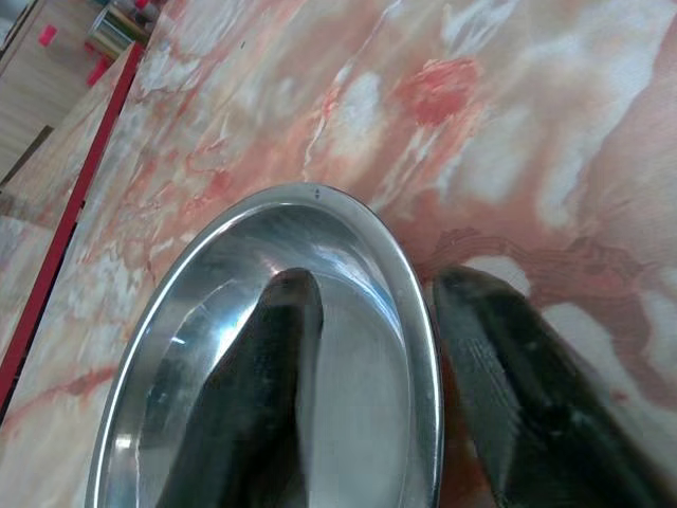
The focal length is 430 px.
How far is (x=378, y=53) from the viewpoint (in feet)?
0.818

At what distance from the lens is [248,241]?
0.606 feet

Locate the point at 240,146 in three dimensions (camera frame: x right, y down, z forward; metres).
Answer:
(-0.074, -0.078, 0.325)

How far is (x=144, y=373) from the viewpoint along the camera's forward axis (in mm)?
202

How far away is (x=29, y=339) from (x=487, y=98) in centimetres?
62.6

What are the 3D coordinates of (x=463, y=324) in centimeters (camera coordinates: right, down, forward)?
(2.4, 1.4, 8.2)

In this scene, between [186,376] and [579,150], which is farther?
[186,376]

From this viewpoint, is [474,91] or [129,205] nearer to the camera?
[474,91]

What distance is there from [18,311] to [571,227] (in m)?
0.733

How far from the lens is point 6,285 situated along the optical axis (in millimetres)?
751

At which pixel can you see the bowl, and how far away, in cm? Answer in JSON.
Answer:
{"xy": [189, 369], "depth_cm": 20.1}

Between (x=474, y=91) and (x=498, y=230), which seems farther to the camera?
(x=474, y=91)

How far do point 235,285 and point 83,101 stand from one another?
1083 mm

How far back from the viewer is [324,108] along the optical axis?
265 millimetres

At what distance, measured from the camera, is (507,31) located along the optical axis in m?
0.188

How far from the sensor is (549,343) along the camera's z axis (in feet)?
0.218

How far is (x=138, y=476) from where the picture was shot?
7.32 inches

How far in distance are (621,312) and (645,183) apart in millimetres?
40
